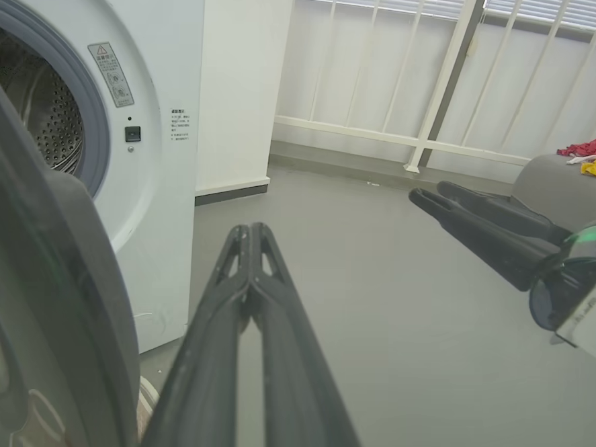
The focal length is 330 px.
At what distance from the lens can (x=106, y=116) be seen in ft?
1.38

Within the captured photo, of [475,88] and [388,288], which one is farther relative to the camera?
[475,88]

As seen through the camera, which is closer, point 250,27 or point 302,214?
point 250,27

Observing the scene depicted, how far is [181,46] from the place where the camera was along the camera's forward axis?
423mm

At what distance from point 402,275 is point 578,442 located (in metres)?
0.56

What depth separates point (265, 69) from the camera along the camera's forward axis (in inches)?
47.58

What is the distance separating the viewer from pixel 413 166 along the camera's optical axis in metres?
1.98

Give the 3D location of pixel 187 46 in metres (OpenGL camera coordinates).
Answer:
(-0.149, 0.242, -0.428)

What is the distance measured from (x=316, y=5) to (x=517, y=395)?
1782 mm

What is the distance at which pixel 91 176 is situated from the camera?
43.6 centimetres

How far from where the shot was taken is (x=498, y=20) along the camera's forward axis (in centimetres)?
160.1

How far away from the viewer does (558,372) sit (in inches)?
35.34

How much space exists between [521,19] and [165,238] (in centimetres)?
189.2

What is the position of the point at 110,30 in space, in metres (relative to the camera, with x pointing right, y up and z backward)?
(-0.229, 0.237, -0.370)

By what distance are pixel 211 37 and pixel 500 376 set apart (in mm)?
1226

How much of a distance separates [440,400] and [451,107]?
1.56 metres

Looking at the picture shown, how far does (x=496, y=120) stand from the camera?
1.83m

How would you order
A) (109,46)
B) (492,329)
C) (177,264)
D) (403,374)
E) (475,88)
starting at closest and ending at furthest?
(109,46)
(177,264)
(403,374)
(492,329)
(475,88)

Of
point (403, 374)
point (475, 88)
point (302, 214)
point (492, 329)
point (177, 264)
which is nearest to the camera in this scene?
point (177, 264)

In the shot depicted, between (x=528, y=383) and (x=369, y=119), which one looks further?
(x=369, y=119)

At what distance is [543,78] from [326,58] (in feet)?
3.47

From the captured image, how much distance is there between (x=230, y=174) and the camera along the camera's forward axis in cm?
131.2

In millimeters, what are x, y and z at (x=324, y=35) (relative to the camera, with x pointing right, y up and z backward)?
(141, 993, -1741)
